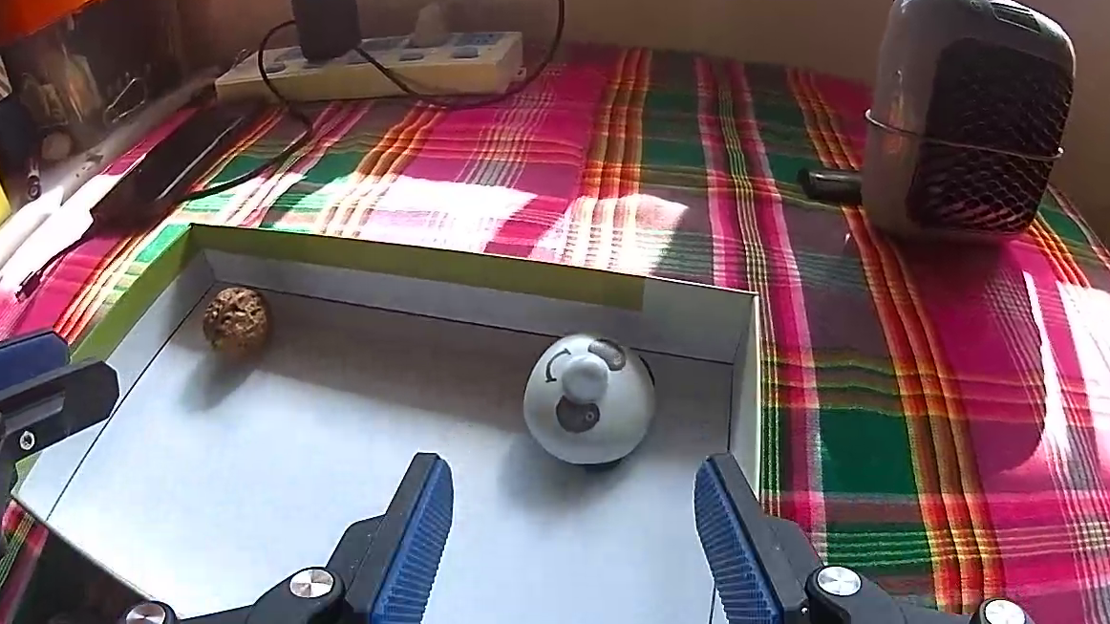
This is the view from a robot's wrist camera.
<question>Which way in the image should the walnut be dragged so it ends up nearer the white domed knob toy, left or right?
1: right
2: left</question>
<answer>1</answer>
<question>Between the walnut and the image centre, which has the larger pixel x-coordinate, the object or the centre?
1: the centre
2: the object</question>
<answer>1</answer>
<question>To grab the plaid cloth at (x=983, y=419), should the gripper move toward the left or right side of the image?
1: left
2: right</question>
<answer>2</answer>
